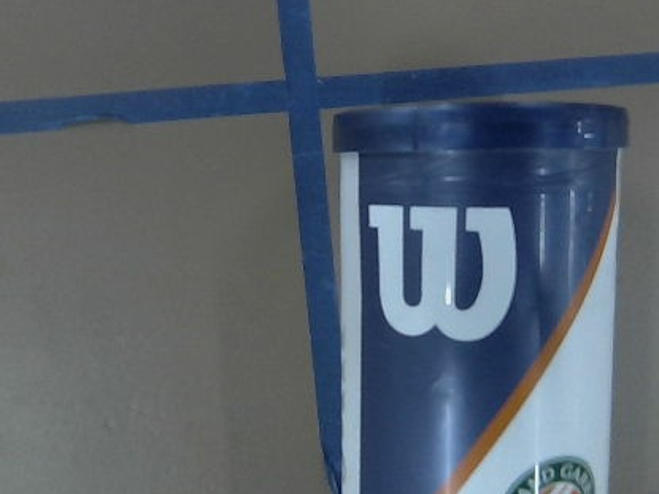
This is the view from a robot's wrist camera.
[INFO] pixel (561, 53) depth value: 23.2 centimetres.
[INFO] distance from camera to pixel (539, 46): 23.1 centimetres.
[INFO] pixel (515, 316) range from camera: 16.6 centimetres.
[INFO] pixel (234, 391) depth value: 24.1 centimetres.
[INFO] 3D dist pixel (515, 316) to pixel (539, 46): 10.6 centimetres.
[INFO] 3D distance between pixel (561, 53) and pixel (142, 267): 14.9 centimetres.
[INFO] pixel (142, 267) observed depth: 23.6 centimetres.
